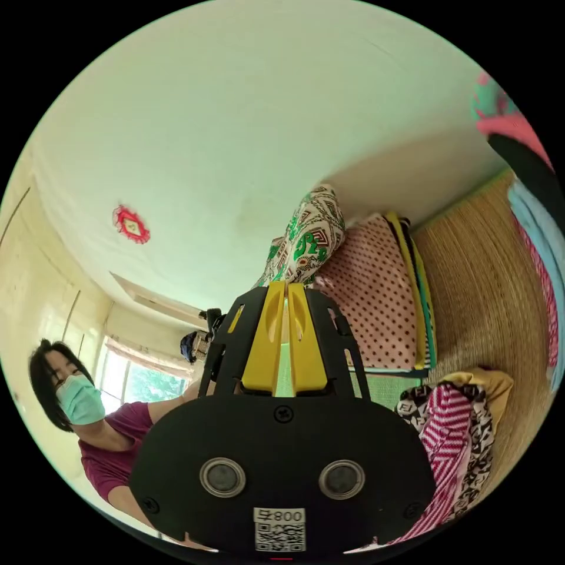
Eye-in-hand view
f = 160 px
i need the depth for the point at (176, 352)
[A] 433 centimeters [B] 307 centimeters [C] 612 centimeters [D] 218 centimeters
B
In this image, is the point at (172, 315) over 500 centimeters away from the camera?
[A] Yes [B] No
B
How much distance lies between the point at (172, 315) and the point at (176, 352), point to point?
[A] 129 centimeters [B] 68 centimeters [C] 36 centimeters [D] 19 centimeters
A
